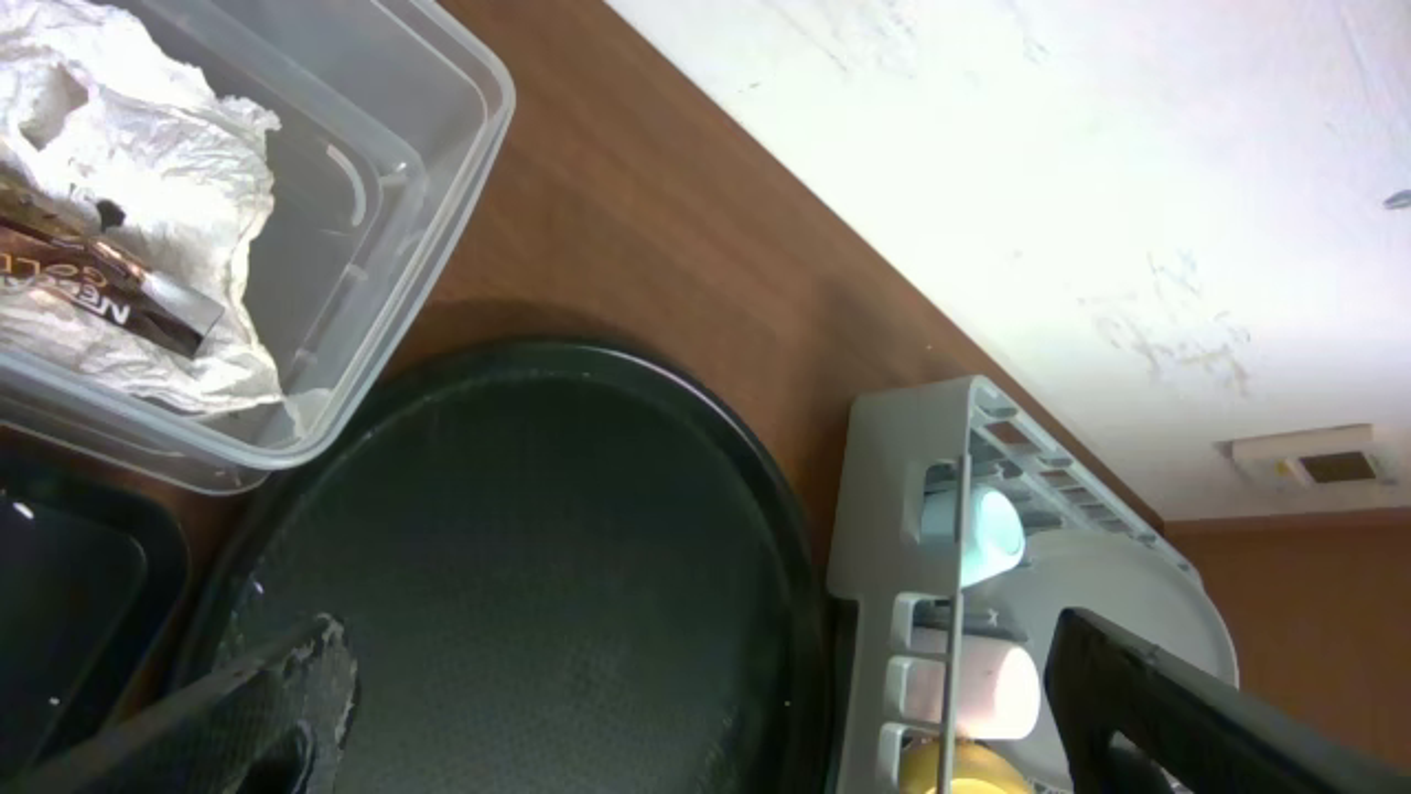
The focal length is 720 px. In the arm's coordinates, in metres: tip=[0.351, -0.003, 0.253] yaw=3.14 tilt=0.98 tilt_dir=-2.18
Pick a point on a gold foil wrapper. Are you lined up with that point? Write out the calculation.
Gold foil wrapper: at (100, 287)
Where the gripper would land, going straight down: (276, 622)
Gap right in the picture ~ -0.079 m
Gap up in the picture ~ 0.113 m
Picture right, in the arm's axes = (cos(yaw), sin(yaw)) = (cos(3.14), sin(3.14)) = (-1.000, 0.002)
Picture up, in the arm's axes = (-sin(yaw), cos(yaw)) = (-0.002, -1.000)
Move = gap right * picture right + gap up * picture up = -0.079 * (-1.000, 0.002) + 0.113 * (-0.002, -1.000) = (0.079, -0.113) m
Target = tip + move = (0.351, -0.003) + (0.079, -0.113) = (0.430, -0.116) m
Distance to move = sqrt(0.079**2 + (-0.113)**2) = 0.138 m
Lined up (within 0.02 m)? 0.138 >= 0.02, so no
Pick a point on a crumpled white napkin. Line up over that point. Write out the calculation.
Crumpled white napkin: at (133, 153)
Where the gripper would land, going straight down: (276, 622)
Gap right in the picture ~ -0.079 m
Gap up in the picture ~ 0.158 m
Picture right, in the arm's axes = (cos(yaw), sin(yaw)) = (cos(3.14), sin(3.14)) = (-1.000, 0.002)
Picture up, in the arm's axes = (-sin(yaw), cos(yaw)) = (-0.002, -1.000)
Move = gap right * picture right + gap up * picture up = -0.079 * (-1.000, 0.002) + 0.158 * (-0.002, -1.000) = (0.079, -0.158) m
Target = tip + move = (0.351, -0.003) + (0.079, -0.158) = (0.430, -0.161) m
Distance to move = sqrt(0.079**2 + (-0.158)**2) = 0.177 m
Lined up to begin with (within 0.02 m)? 0.177 >= 0.02, so no
